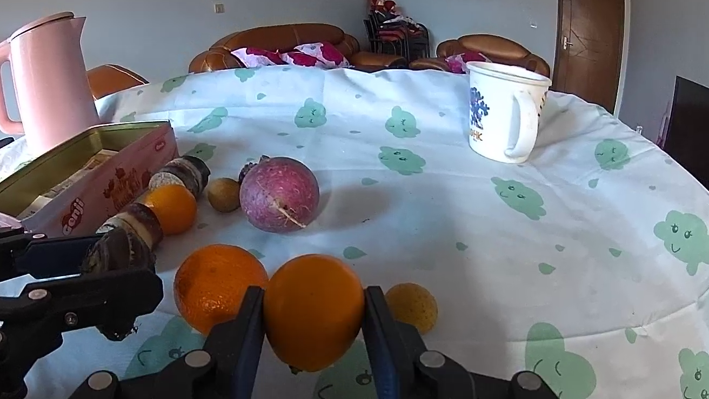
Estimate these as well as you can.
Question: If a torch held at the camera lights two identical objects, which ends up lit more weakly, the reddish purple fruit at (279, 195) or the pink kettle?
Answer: the pink kettle

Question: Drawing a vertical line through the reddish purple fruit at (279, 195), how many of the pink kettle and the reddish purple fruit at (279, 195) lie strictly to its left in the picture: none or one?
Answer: one

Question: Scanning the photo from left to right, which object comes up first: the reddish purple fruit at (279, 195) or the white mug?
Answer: the reddish purple fruit

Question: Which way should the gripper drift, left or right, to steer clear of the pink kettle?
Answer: right

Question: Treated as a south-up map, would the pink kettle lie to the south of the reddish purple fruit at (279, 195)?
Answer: yes

